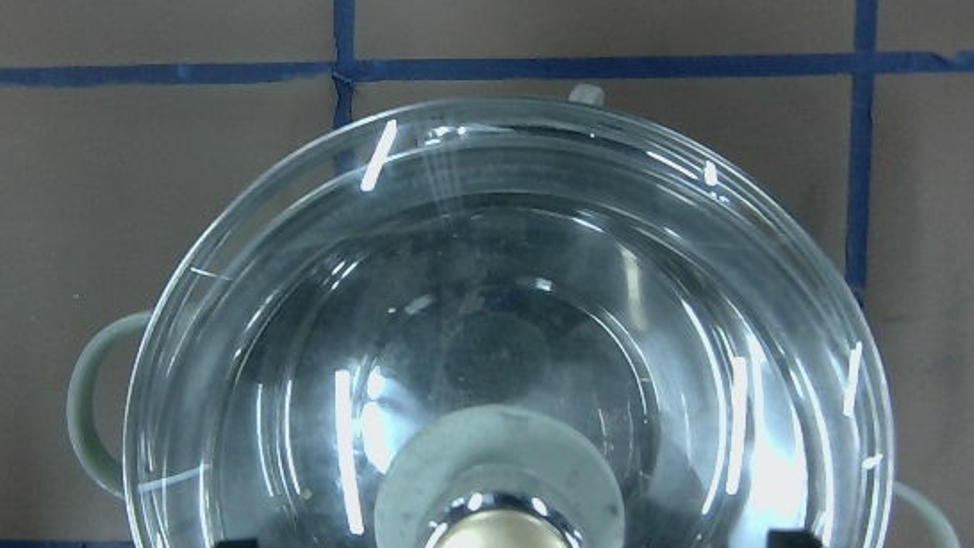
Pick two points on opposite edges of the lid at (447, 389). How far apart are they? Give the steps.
Physical span ≈ 23.7 cm
Opposite edges: (131, 389), (885, 389)
Apparent span = 885 − 131 = 754 px
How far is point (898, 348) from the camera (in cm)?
39.0
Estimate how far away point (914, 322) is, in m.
0.39
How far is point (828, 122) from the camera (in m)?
0.38
